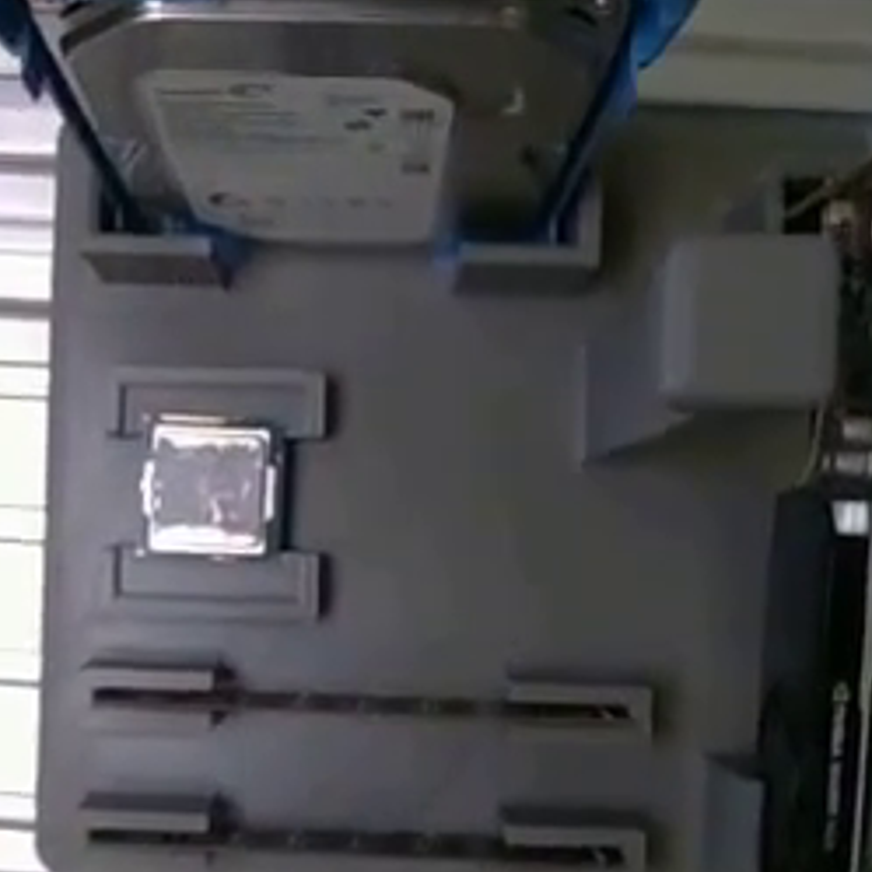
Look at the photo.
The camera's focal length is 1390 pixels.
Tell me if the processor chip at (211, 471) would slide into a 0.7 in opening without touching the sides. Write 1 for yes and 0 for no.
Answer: 0
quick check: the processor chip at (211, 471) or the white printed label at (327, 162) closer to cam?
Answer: The white printed label
